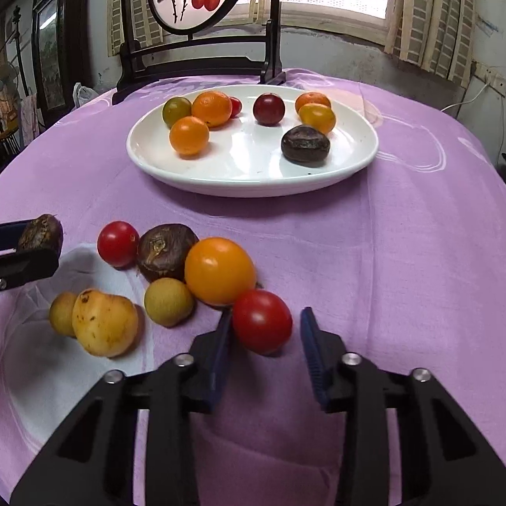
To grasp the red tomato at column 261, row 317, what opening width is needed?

Approximately 3.0 cm.

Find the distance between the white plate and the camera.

It's roughly 20.2 cm from the lens.

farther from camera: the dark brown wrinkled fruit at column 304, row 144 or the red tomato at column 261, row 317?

the dark brown wrinkled fruit

